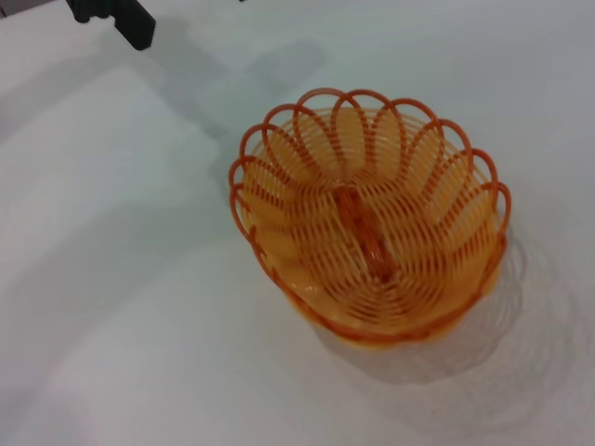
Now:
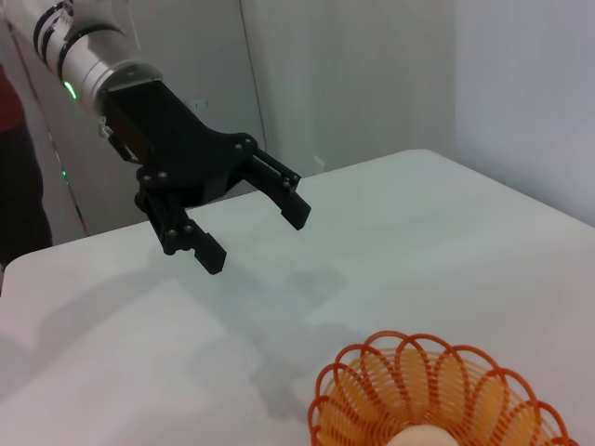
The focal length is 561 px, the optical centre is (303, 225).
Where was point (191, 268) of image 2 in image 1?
[119, 42]
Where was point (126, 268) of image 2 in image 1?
[48, 45]
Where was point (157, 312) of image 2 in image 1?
[83, 89]
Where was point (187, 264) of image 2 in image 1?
[115, 37]
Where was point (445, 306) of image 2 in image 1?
[396, 71]
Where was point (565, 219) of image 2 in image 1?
out of view
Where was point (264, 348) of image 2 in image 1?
[199, 122]
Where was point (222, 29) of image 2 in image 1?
out of view
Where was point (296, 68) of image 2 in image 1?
out of view
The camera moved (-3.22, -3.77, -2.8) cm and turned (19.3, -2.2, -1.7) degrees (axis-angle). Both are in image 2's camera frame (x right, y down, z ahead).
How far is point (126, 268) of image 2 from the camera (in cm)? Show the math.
In image 1: (48, 45)
Lens distortion: small
With the camera's turn undone = (48, 45) rotated by (-19.3, 2.2, 1.7) degrees = (88, 234)
Disparity in x = 88 - 126 = -38 px
Pixels from centre = 88 - 303 = -215 px
Depth = (focal length · move right - pixels from centre · move ahead) / disparity = (561 · (-3.22) - (-215) · (-2.8)) / (-38) = (-1806.42 - 602) / (-38) = -2408.42 / (-38) = 63.4 cm
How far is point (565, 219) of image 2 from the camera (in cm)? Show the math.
In image 1: out of view, so can't triangulate
Depth ≈ 64.6 cm
